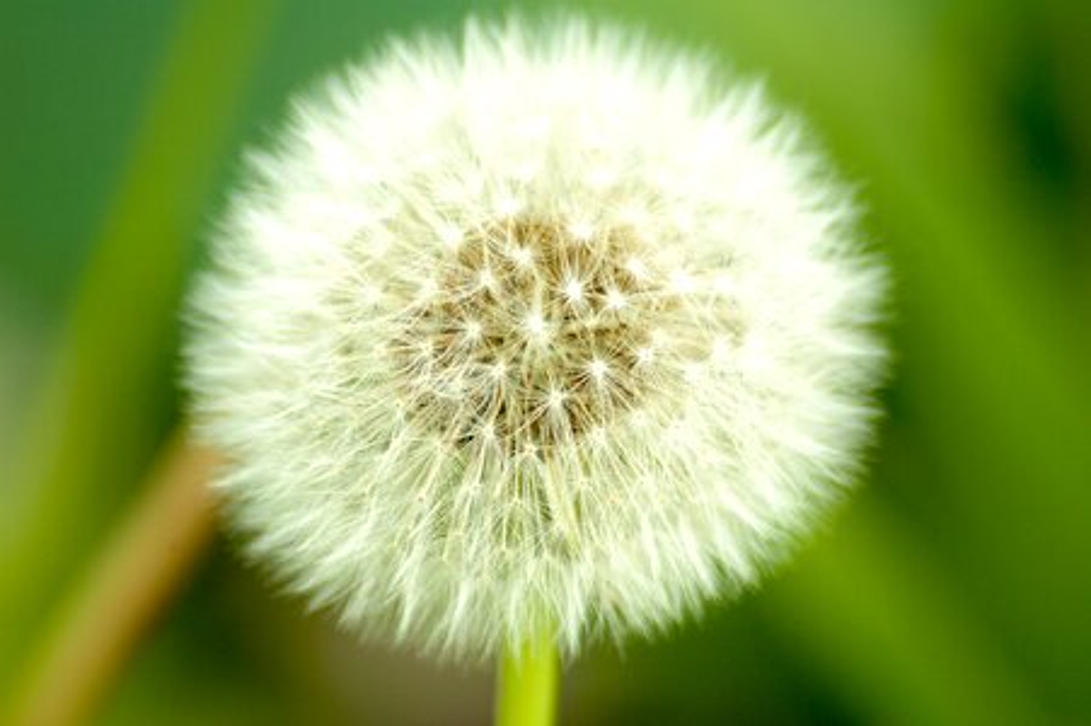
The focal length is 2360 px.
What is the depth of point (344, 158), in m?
0.159
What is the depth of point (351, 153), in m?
0.159
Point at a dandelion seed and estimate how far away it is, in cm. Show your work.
Pixel: (530, 340)
Edges: (197, 407), (879, 272)
Apparent span = sqrt((879 - 197)^2 + (407 - 272)^2) = 695 px
Actual span: about 4.5 cm
Depth = focal length * actual span / apparent span = 2360 * 4.5 / 695 = 15.3 cm
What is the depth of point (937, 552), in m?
0.201
